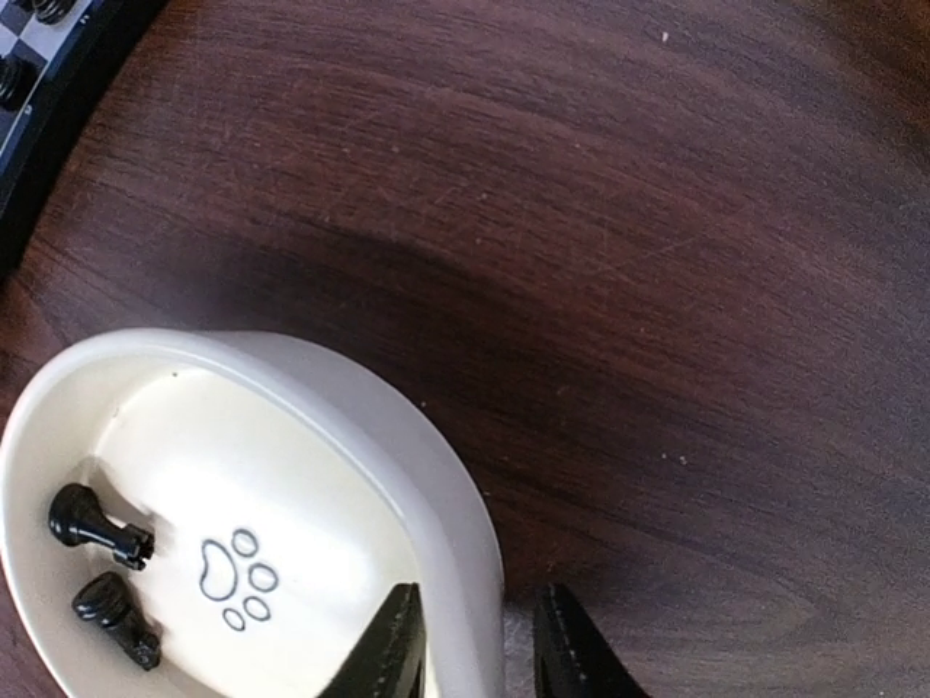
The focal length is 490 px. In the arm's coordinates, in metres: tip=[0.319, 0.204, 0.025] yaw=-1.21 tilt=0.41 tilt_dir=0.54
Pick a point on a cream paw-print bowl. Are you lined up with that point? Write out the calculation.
Cream paw-print bowl: at (295, 490)
Spot straight below the gripper: (480, 609)
Offset right in the image ≈ -0.039 m
Offset up in the image ≈ 0.024 m
Image right, in the arm's axes = (cos(yaw), sin(yaw)) = (cos(-1.21), sin(-1.21)) = (0.353, -0.936)
Image up, in the arm's axes = (-sin(yaw), cos(yaw)) = (0.936, 0.353)
Move = offset right * image right + offset up * image up = -0.039 * (0.353, -0.936) + 0.024 * (0.936, 0.353) = (0.009, 0.045) m
Goal = tip + move = (0.319, 0.204) + (0.009, 0.045) = (0.328, 0.249) m
Distance to move = sqrt(0.009^2 + 0.045^2) = 0.046 m
Lined up (within 0.02 m)? 0.046 >= 0.02, so no
